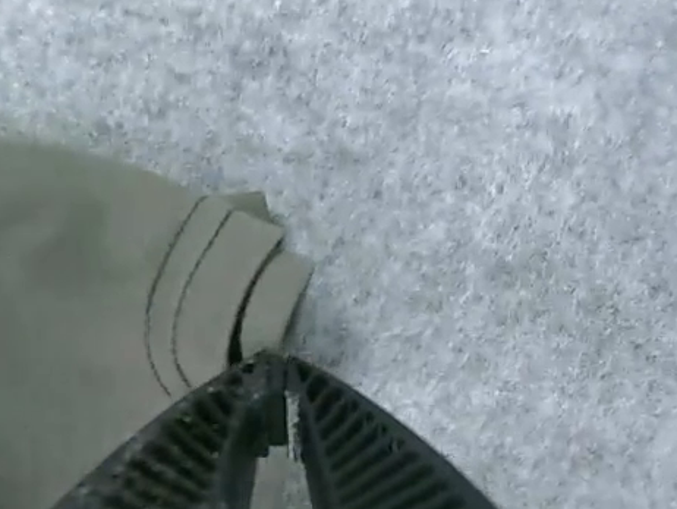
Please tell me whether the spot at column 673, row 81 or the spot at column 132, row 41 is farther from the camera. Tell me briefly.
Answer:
The spot at column 673, row 81 lies farther out.
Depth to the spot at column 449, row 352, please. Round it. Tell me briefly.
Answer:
I'd say 19 centimetres.
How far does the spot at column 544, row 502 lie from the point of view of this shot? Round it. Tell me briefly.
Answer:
19 centimetres, roughly.
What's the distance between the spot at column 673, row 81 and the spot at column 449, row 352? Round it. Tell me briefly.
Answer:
My estimate is 10 centimetres.
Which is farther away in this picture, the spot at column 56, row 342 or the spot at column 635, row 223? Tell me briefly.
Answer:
Farther: the spot at column 635, row 223
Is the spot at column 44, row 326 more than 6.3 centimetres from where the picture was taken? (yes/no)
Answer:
yes
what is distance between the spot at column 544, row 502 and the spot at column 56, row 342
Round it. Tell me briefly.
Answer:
Approximately 14 centimetres.
